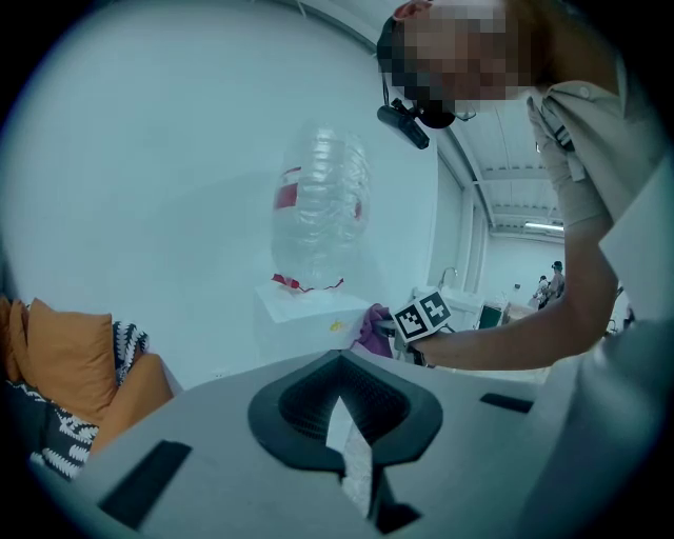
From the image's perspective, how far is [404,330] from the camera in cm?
28.1

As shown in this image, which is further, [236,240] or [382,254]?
[382,254]

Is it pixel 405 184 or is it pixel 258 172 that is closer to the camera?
pixel 258 172

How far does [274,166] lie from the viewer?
1.858ft

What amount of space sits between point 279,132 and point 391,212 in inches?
31.58

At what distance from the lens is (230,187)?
488 mm

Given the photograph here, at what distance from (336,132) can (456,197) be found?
2.979 m

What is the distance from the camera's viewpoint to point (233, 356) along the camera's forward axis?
55.5 cm

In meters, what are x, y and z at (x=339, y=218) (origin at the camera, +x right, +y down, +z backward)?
(0.006, -0.124, -0.372)

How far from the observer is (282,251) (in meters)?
0.387

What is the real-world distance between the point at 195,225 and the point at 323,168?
48.5 centimetres

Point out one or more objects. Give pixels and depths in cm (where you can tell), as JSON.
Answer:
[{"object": "bottle", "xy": [321, 201], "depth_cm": 35.4}, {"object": "black-and-white patterned fabric", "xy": [127, 342]}, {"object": "cloth", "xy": [371, 327], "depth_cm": 40.6}, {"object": "dispenser", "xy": [306, 317], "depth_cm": 31.5}]

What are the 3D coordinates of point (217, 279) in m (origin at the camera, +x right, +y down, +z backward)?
(-0.443, 0.036, -0.505)

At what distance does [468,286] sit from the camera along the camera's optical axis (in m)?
3.055

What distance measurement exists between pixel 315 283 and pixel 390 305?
2.851ft

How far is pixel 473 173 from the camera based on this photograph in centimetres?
215.9

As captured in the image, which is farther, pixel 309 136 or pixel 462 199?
pixel 462 199

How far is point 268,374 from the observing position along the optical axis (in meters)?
0.076
